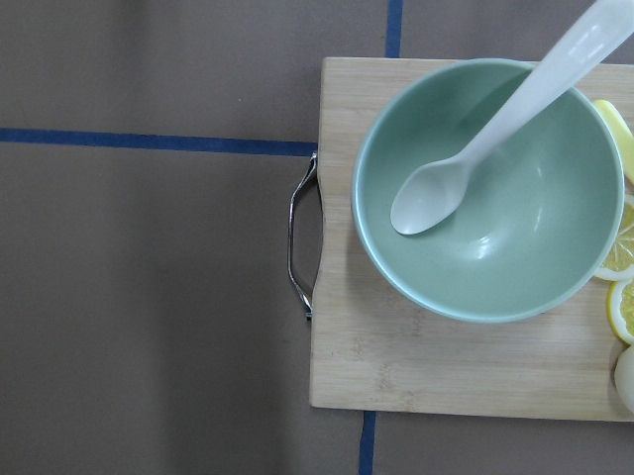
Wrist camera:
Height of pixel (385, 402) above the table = 15 mm.
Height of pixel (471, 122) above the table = 46 mm.
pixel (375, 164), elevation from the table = 67 mm.
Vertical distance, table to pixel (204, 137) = 0 mm.
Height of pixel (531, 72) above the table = 91 mm.
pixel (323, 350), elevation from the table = 15 mm.
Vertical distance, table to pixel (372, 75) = 15 mm.
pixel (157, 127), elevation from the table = 0 mm.
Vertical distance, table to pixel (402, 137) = 59 mm.
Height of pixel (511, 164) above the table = 43 mm.
